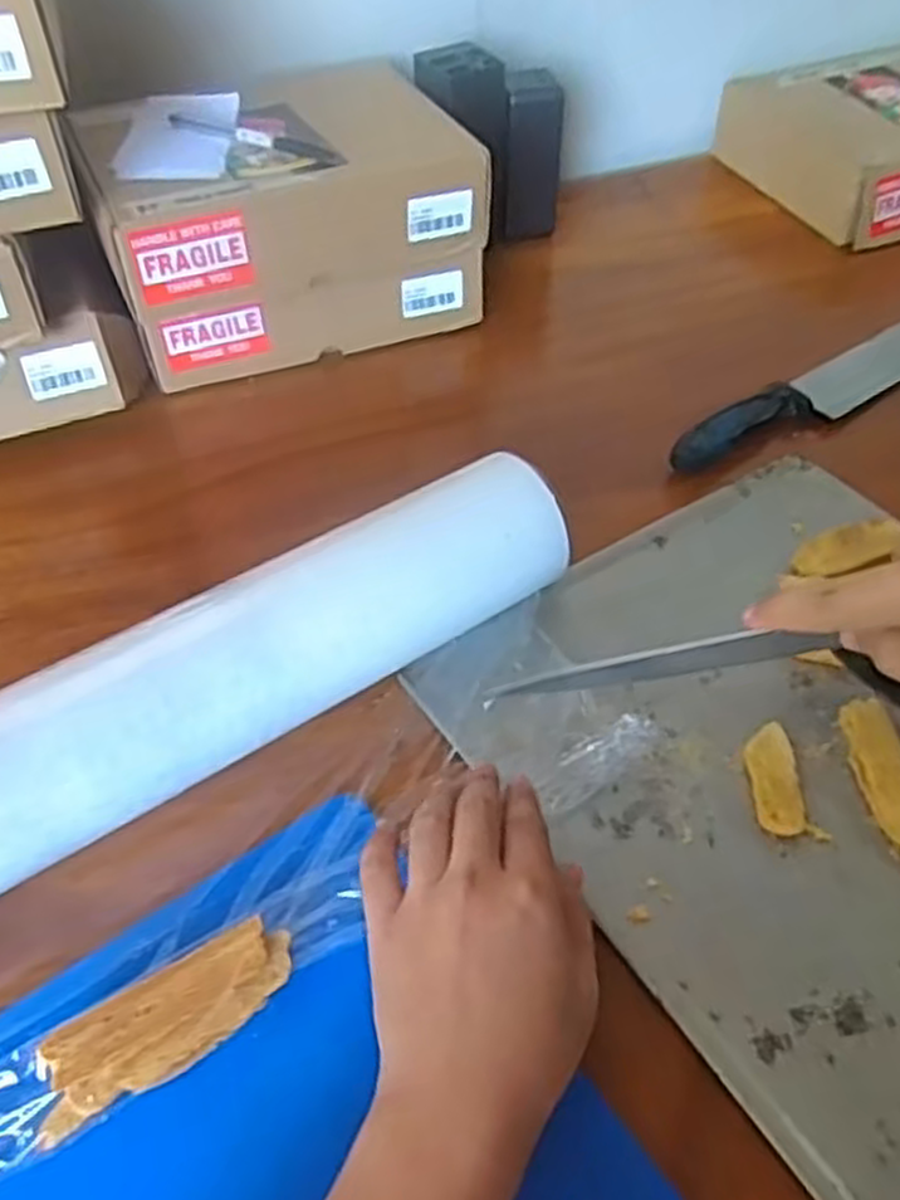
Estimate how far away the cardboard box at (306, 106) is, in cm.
69.3
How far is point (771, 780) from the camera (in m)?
0.47
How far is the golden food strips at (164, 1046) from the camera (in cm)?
38.3
